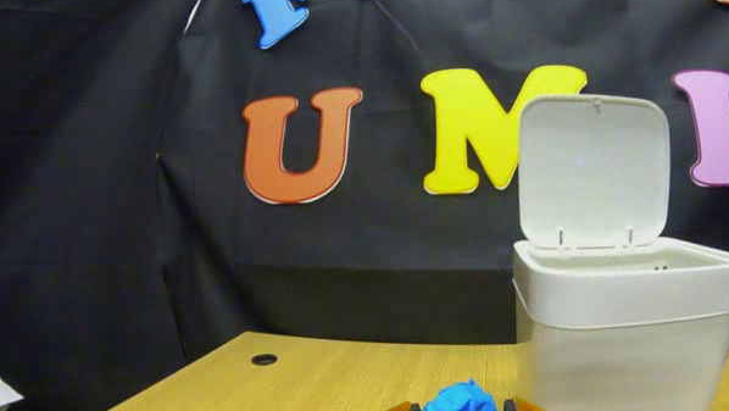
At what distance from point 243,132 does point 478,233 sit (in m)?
0.60

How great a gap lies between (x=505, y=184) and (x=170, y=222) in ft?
2.59

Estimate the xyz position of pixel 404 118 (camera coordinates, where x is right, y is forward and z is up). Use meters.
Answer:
(0.075, 0.786, 0.204)

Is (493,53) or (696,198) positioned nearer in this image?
(696,198)

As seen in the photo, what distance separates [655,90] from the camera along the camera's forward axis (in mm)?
602

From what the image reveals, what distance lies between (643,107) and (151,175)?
1.02m

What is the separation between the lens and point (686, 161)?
0.57m

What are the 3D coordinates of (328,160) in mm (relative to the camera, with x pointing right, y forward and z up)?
(-79, 825, 109)

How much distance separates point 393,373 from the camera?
1.909 feet

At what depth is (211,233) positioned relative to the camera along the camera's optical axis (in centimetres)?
87.5

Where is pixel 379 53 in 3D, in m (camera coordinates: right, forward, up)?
(0.016, 0.813, 0.386)

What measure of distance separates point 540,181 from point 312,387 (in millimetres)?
477

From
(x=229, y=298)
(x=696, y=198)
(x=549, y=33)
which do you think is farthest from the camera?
(x=229, y=298)

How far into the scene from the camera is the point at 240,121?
89.8 cm

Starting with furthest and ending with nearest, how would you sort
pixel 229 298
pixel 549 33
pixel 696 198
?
pixel 229 298
pixel 549 33
pixel 696 198

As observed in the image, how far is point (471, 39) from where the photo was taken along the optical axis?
2.459 ft

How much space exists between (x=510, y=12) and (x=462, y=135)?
357 millimetres

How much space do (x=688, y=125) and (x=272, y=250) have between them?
0.93m

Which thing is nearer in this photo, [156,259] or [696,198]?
[696,198]

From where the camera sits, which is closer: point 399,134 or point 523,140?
point 523,140

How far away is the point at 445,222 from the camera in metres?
0.74

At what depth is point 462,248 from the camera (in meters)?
0.73

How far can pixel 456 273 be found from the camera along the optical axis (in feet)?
2.39
